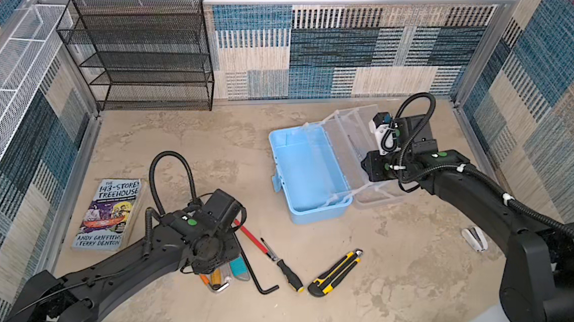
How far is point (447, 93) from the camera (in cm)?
126.8
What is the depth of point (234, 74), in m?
1.20
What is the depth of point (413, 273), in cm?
88.1
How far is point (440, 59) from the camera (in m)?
1.16
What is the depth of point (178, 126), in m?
1.18
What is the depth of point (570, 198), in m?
0.83
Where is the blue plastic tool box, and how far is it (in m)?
(310, 174), 1.048 m
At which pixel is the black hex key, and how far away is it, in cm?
(262, 290), 85.6 cm
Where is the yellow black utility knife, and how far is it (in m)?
(324, 283), 0.857 m
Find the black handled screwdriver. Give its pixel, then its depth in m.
(294, 281), 0.852 m
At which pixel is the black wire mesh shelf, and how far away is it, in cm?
(161, 62), 116.2 cm
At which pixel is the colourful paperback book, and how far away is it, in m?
(106, 224), 0.941 m
